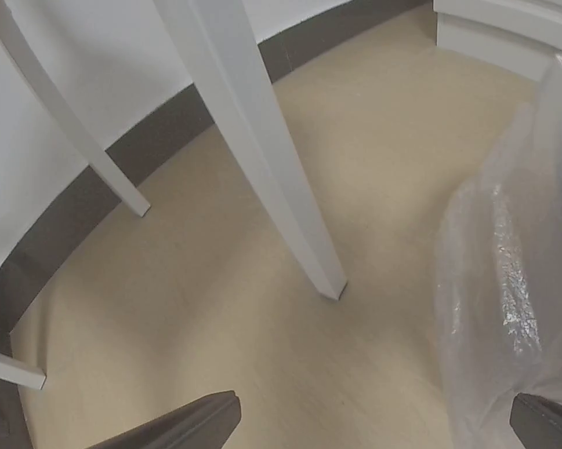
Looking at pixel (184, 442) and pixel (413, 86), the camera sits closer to pixel (184, 442).
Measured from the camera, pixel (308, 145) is 481 mm away.
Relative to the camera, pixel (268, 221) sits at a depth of 414 mm.
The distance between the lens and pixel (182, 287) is 400 mm.
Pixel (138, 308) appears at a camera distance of 408 mm.
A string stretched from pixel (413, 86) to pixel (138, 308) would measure 583 mm.
